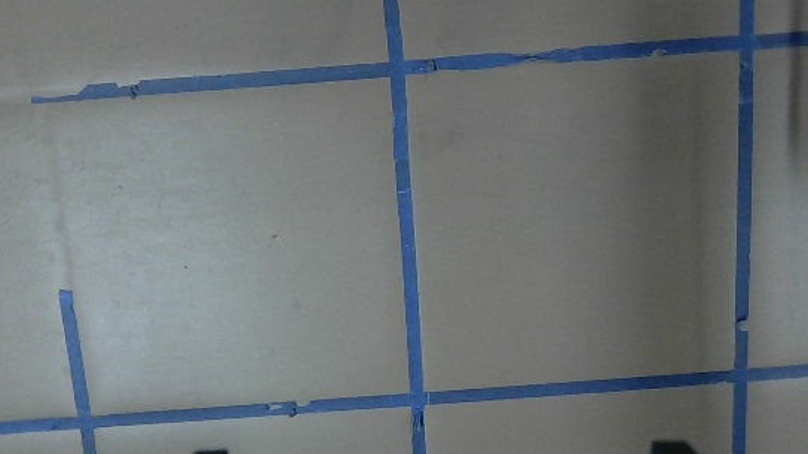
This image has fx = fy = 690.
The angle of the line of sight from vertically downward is 11°.
